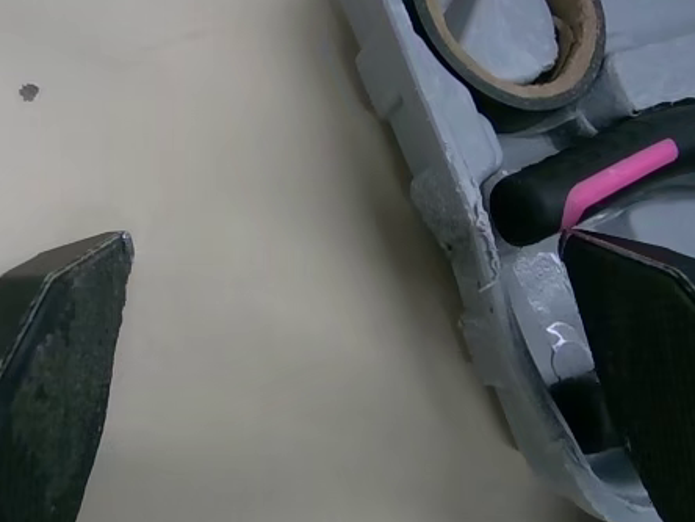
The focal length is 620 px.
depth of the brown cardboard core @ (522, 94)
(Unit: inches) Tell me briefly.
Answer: Maybe 4.2 in.
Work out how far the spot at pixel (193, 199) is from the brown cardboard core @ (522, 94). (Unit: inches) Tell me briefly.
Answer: Best guess: 2.4 in.
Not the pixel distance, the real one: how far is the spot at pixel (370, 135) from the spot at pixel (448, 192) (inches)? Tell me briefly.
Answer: My estimate is 0.9 in.
